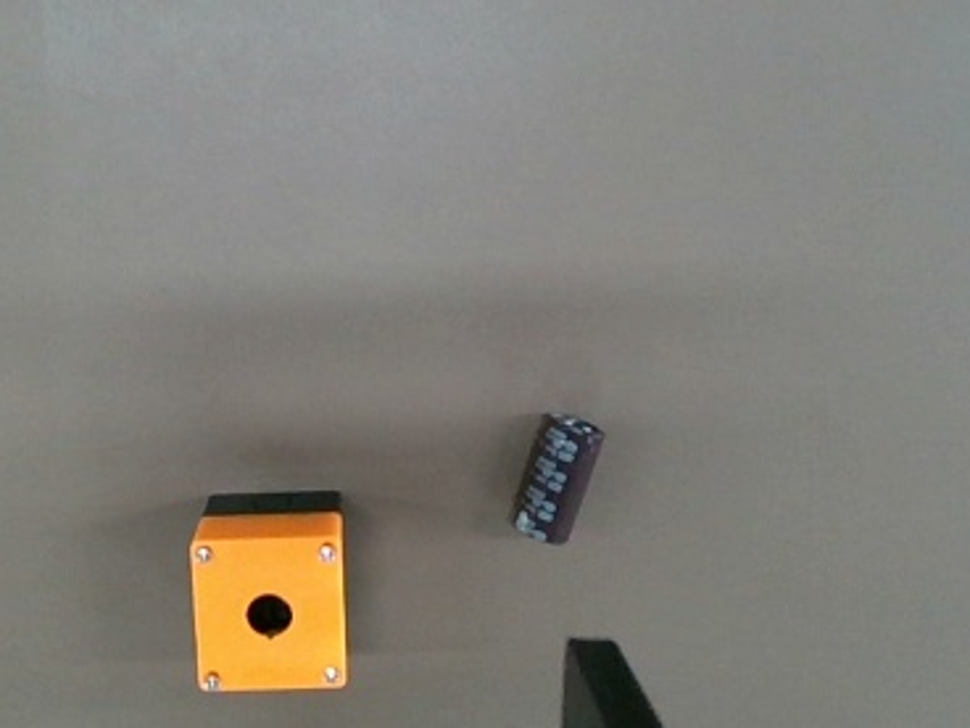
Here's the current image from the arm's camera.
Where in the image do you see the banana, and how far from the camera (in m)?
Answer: I can't answer that: there isn't a banana in the photo.
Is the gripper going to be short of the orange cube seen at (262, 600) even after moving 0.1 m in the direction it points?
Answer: Yes.
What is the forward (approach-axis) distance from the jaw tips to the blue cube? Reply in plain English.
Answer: No blue cube in view, so I can't say.
